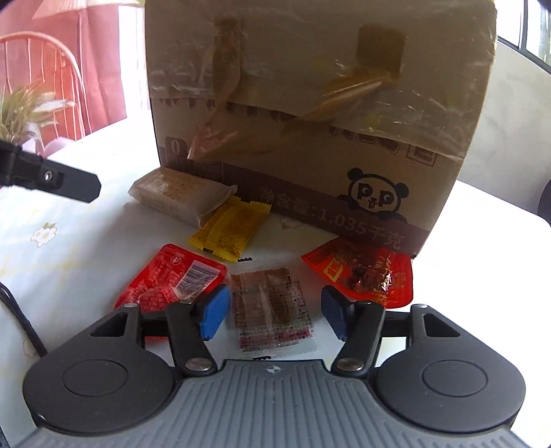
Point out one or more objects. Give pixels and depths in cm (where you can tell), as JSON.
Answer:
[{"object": "cardboard box", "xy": [310, 103], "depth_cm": 15.7}, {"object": "clear packet", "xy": [272, 307]}]

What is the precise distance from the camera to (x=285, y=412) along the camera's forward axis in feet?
0.14

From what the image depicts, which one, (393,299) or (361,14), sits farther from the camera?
(393,299)

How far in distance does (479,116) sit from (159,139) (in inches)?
11.73

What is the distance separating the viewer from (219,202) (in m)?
0.23

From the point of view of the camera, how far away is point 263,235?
0.22 metres

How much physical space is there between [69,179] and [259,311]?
0.15 m

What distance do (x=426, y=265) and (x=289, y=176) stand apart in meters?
0.14

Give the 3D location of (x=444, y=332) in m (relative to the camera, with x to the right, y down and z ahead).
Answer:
(0.057, 0.035, 0.068)

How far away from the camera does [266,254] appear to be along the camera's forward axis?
0.661ft

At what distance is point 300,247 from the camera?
8.24 inches

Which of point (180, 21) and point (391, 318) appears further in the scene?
point (180, 21)

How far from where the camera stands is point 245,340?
14.6cm

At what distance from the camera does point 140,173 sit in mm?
294

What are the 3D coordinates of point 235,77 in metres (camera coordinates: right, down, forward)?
(-0.030, -0.114, 0.169)

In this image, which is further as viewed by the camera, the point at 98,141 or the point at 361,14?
the point at 98,141

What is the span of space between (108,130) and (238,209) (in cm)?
43.2

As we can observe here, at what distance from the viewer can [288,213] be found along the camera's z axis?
0.23 metres
